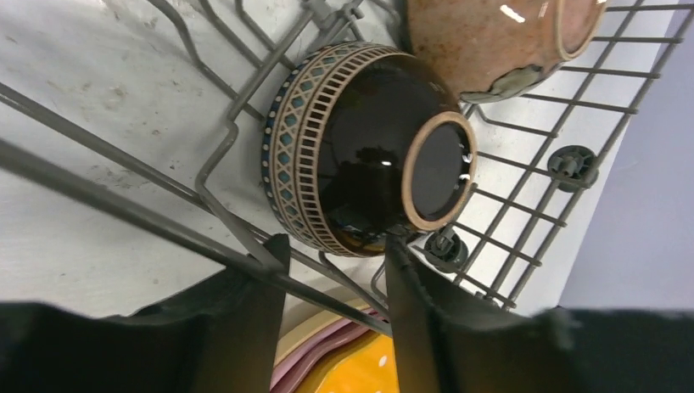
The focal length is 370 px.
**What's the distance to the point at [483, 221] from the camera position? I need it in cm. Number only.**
35.6

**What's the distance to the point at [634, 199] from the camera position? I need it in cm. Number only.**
58.6

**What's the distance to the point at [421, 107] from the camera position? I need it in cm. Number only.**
14.5

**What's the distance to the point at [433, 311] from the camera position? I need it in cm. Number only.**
7.3

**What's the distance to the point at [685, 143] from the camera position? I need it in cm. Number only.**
53.6

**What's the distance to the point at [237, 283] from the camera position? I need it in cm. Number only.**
9.2

